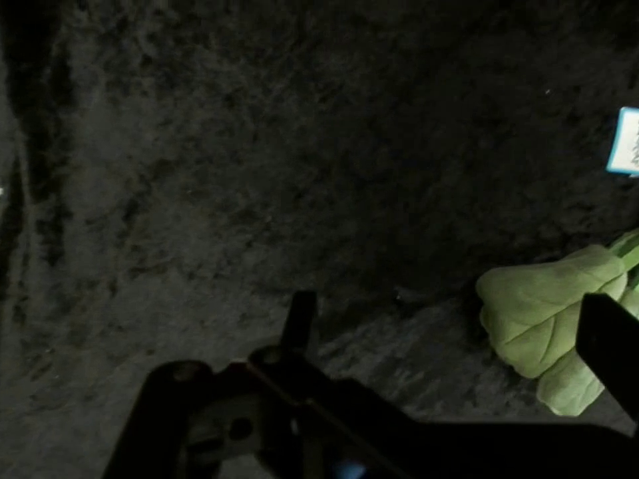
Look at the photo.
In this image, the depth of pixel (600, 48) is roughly 23.6 cm.
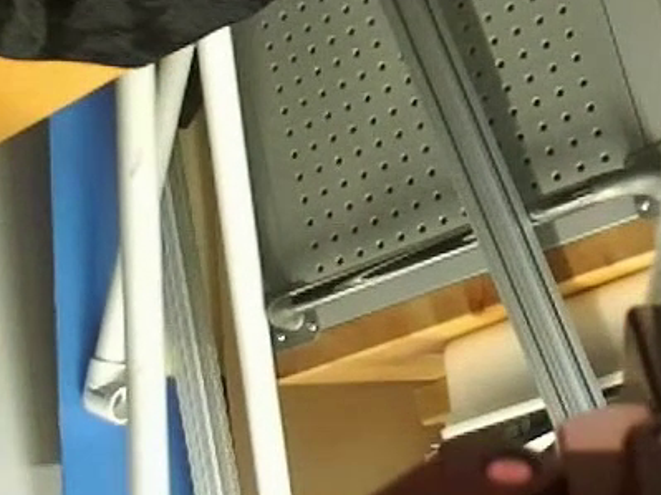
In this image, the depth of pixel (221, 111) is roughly 121.7 cm.
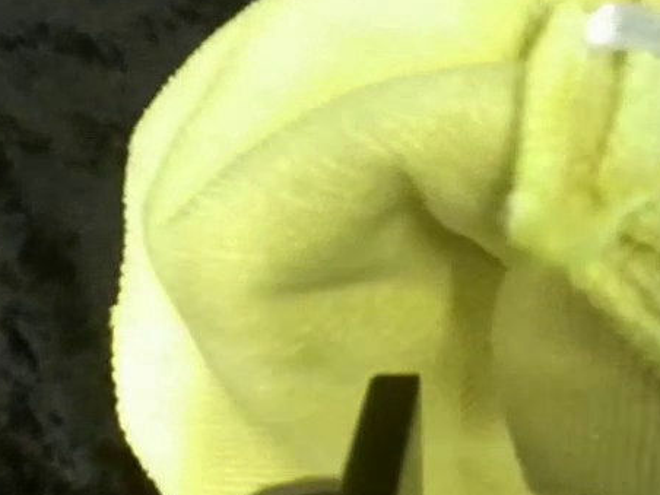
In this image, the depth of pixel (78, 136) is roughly 21.6 cm.
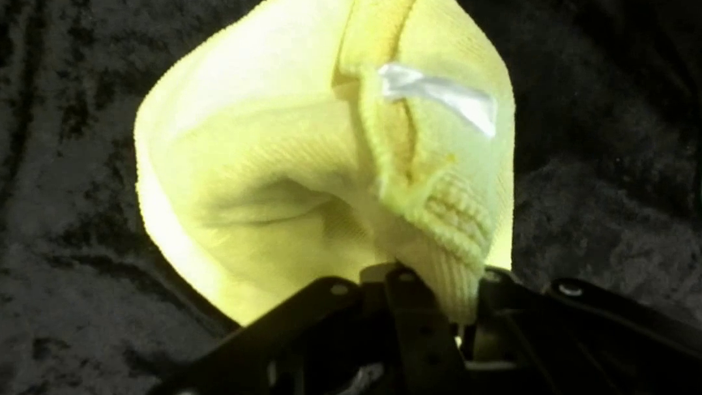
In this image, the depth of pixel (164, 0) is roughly 19.7 cm.
